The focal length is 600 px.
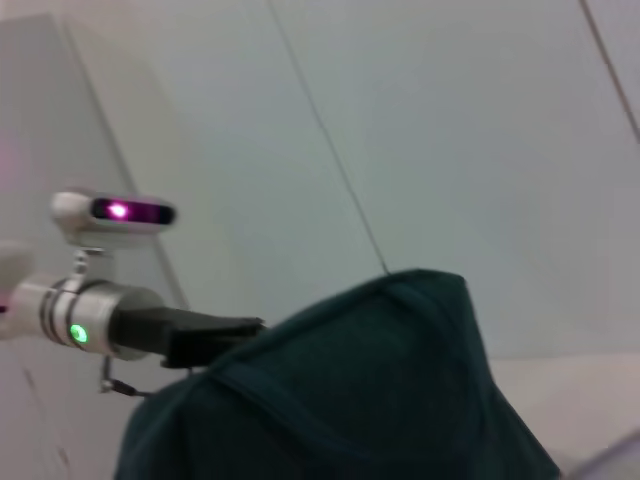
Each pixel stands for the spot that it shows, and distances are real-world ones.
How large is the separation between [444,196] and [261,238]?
438mm

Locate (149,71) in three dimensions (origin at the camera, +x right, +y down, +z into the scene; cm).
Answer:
(-33.6, -32.4, 115.5)

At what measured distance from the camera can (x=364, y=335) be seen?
35.0 cm

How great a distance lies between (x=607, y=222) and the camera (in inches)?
21.95

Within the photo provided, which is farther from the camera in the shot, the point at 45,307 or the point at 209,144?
the point at 209,144

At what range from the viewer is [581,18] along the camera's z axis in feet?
1.689

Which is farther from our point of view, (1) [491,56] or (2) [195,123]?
(2) [195,123]

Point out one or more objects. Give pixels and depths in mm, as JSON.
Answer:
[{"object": "bag", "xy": [379, 380], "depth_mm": 338}]

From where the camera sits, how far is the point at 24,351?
1.187 metres

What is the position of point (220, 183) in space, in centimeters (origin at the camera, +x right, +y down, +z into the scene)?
(-19.3, -10.7, 110.0)

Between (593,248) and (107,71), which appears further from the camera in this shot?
(107,71)

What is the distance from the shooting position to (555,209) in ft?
1.952

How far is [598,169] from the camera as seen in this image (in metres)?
0.548

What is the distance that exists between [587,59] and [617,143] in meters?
0.077

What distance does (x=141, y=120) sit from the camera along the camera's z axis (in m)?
1.258

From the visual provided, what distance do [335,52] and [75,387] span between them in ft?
2.850

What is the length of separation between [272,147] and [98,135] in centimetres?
58.8

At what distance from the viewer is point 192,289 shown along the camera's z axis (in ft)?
4.464
